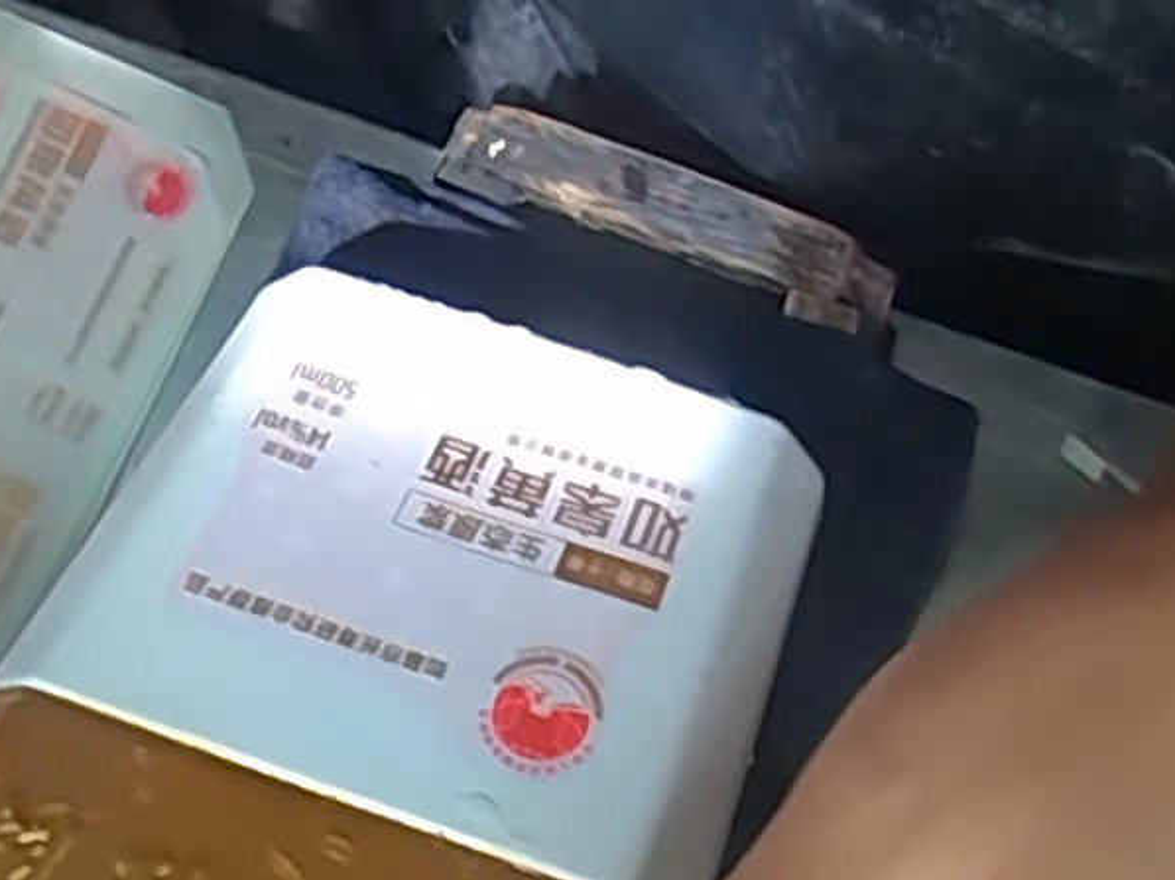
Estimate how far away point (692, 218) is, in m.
0.29
